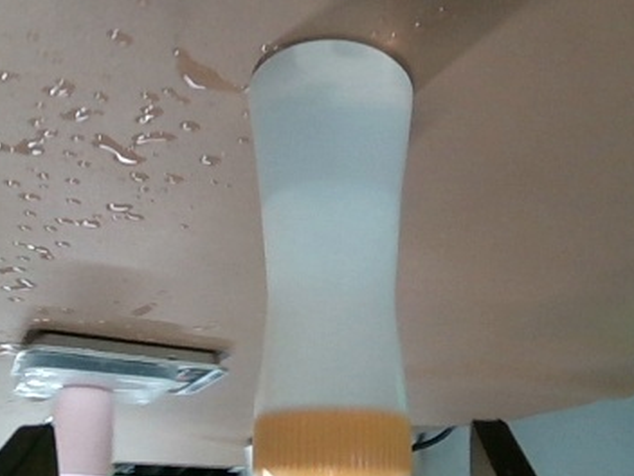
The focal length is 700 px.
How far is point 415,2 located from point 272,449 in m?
0.161

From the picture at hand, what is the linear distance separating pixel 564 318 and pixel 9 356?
581 millimetres

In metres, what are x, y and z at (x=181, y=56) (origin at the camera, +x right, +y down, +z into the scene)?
(-0.056, -0.075, 0.281)

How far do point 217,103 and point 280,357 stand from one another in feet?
0.450

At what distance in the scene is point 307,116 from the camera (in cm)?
25.9

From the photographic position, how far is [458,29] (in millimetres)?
264

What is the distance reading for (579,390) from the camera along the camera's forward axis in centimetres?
91.8

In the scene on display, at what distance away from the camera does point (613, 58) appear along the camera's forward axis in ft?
0.916

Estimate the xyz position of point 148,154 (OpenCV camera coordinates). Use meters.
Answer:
(-0.086, -0.043, 0.356)

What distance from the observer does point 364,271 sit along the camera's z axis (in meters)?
0.231

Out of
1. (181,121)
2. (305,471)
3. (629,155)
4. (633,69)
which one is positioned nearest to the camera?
(305,471)

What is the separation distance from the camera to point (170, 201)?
40.6 cm

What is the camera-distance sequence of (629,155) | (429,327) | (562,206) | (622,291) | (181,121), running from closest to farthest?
1. (181,121)
2. (629,155)
3. (562,206)
4. (622,291)
5. (429,327)

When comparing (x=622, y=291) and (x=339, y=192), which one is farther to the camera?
(x=622, y=291)

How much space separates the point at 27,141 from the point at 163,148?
0.221 ft

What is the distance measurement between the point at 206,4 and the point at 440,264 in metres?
0.300

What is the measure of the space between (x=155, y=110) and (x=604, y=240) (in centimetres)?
30.6

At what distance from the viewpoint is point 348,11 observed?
0.255 meters

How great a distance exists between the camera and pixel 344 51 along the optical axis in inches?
10.50

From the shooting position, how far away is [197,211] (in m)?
0.422

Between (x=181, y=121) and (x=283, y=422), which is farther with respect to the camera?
(x=181, y=121)

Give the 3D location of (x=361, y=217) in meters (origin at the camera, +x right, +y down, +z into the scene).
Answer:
(0.015, -0.007, 0.240)

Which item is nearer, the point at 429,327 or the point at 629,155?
the point at 629,155
